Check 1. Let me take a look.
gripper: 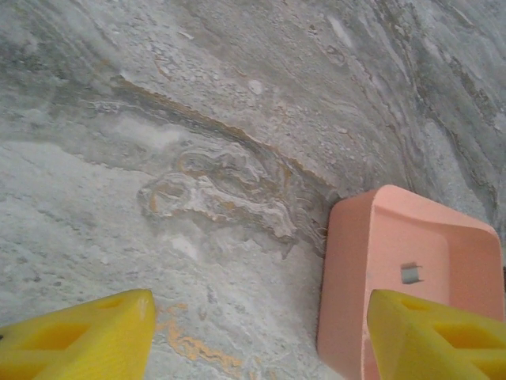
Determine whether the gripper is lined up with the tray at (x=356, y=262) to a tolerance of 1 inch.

no

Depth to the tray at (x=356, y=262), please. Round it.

7 inches

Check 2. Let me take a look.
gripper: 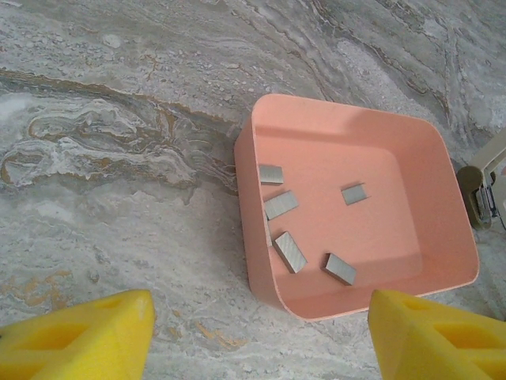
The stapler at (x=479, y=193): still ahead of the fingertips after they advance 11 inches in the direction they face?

no

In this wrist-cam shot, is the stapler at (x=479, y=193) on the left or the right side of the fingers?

right

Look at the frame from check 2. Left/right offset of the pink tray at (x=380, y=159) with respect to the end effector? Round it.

right 4 inches

